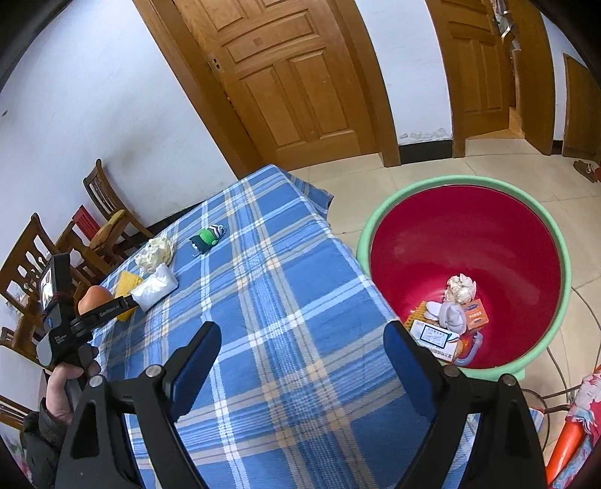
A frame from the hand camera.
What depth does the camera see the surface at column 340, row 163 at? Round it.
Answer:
approx. 138 cm
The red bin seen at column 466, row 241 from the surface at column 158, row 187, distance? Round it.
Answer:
approx. 179 cm
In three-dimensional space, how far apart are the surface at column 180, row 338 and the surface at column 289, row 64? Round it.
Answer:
approx. 141 cm
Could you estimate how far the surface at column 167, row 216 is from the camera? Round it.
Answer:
approx. 163 cm
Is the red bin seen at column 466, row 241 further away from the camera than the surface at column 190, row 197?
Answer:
no
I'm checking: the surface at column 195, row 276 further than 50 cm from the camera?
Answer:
no
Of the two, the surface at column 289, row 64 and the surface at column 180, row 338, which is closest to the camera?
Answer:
the surface at column 180, row 338
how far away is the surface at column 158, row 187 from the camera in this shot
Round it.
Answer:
approx. 140 cm
